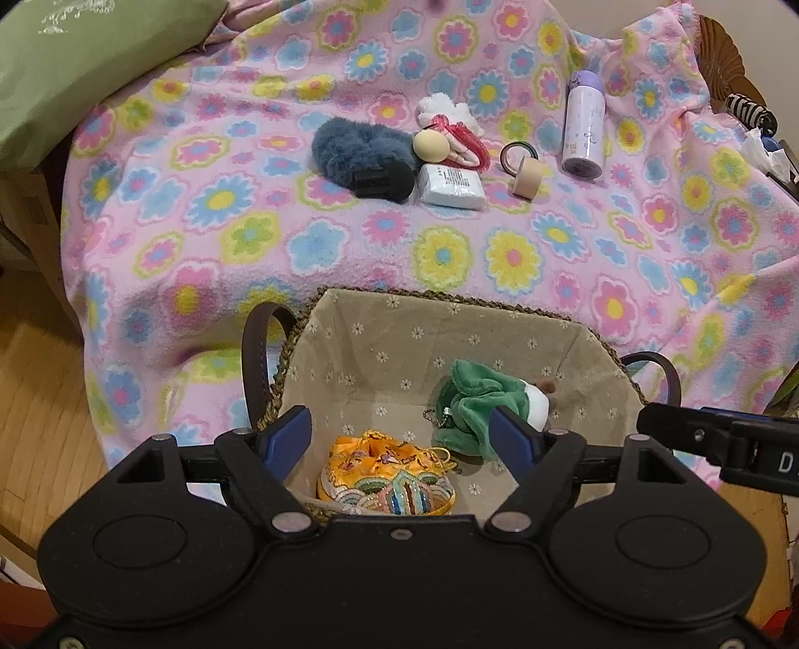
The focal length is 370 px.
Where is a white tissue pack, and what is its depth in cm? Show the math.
Location: (452, 187)
Edge pixels: (418, 183), (484, 191)
Apparent size = √((484 - 418)² + (191 - 183)²) = 66 px
Real size ≈ 6.4 cm
Distance from the camera = focal length · real size / apparent size = 370 · 6.4 / 66 = 35.9 cm
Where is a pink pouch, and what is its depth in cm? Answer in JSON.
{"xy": [465, 145], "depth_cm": 36.5}
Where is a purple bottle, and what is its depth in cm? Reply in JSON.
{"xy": [585, 130], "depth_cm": 43.8}
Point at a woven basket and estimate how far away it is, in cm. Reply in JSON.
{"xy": [350, 320], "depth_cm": 27.5}
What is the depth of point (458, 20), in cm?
40.6
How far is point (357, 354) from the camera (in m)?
0.287
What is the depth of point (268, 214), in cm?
29.2
